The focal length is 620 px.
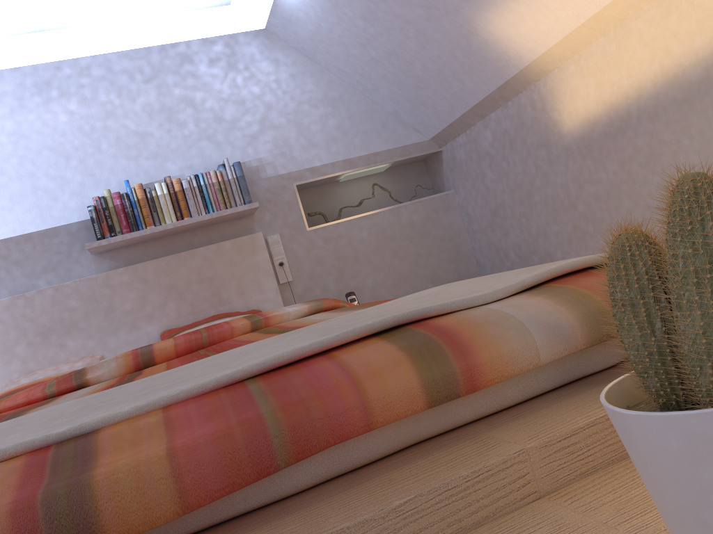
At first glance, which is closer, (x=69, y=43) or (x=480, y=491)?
(x=480, y=491)

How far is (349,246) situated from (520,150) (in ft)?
3.79

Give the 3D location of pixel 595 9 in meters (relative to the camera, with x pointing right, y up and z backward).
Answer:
(0.94, 1.01, -2.42)

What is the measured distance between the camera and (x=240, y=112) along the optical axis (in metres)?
3.67

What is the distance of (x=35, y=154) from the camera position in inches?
131

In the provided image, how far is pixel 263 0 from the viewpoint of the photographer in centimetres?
351

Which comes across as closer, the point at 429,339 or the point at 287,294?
the point at 429,339

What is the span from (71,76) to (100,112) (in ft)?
0.80

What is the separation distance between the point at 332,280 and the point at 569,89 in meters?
1.70

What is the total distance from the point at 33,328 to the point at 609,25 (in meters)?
3.02

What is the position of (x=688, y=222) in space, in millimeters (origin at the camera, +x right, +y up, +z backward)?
(209, 28, -389)

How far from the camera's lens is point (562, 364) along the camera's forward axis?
0.80 metres

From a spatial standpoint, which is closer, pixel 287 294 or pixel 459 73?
pixel 459 73

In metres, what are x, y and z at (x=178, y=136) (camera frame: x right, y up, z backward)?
(-1.02, 0.75, -3.55)

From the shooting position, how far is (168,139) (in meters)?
3.54

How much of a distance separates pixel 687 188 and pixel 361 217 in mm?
3435

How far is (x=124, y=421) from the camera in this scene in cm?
72

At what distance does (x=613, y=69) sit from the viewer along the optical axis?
2.52 m

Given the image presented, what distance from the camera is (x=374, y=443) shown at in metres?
0.71

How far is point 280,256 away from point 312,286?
27 cm

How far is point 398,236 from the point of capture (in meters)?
3.88

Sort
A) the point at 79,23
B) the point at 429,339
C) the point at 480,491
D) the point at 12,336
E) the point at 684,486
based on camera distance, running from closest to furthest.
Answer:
the point at 684,486 < the point at 480,491 < the point at 429,339 < the point at 12,336 < the point at 79,23

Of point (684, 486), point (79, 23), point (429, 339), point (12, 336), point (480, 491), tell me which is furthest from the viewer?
point (79, 23)
